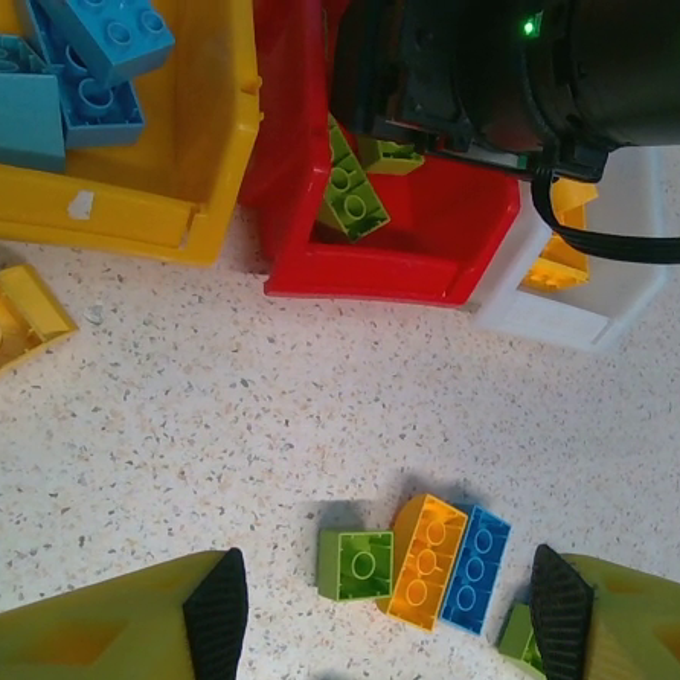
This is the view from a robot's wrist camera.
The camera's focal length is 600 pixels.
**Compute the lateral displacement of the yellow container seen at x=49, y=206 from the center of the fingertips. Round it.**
The left/right displacement of the yellow container seen at x=49, y=206 relative to the tool tip is 5 inches left.

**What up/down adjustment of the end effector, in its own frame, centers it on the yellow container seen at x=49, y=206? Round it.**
Aligning the fingers with the yellow container seen at x=49, y=206, as seen in the wrist camera, takes a vertical move of 1 inch up.

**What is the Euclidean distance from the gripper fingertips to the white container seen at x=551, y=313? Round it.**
Distance from the claw tips to the white container seen at x=551, y=313 is estimated at 12 inches.

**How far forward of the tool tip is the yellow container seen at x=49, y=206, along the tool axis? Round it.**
Only counting the approach direction, the yellow container seen at x=49, y=206 is forward of the fingertip plane by 6 inches.

